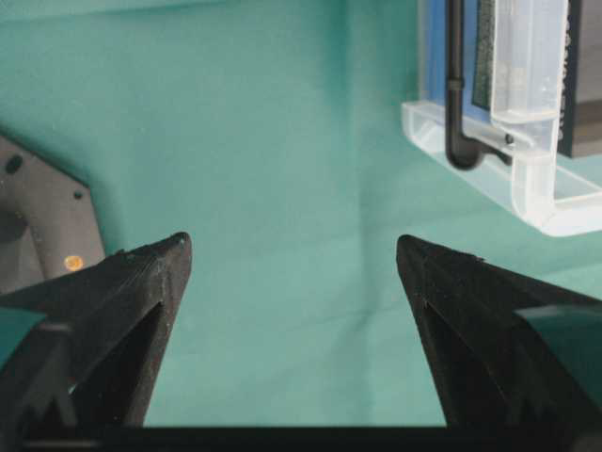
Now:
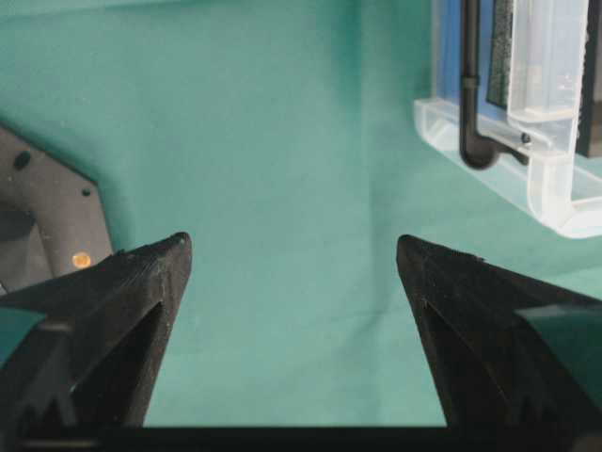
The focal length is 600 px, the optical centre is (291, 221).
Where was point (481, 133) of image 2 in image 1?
[466, 134]
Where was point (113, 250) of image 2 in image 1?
[105, 252]
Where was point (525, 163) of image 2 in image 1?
[509, 163]
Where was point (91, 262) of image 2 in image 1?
[84, 264]
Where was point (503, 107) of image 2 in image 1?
[487, 109]
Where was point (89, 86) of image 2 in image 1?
[81, 89]
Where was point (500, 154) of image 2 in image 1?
[485, 155]
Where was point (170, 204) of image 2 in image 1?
[162, 207]
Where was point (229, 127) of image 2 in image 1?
[219, 130]
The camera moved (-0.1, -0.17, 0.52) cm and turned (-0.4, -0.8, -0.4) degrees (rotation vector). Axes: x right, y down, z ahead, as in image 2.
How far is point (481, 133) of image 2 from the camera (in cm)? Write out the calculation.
Match in image 1: (466, 134)
Lens distortion: small
With the camera's turn undone = (466, 134) rotated by (0.4, 0.8, 0.4) degrees = (476, 131)
Disparity in x = 476 - 481 = -5 px, too small to triangulate
Estimated depth ≈ 32.1 cm
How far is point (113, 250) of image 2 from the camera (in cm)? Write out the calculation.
Match in image 1: (105, 252)
Lens distortion: small
With the camera's turn undone = (105, 252) rotated by (0.4, 0.8, 0.4) degrees = (114, 246)
Disparity in y = 246 - 250 = -4 px, too small to triangulate
Estimated depth ≈ 40.6 cm
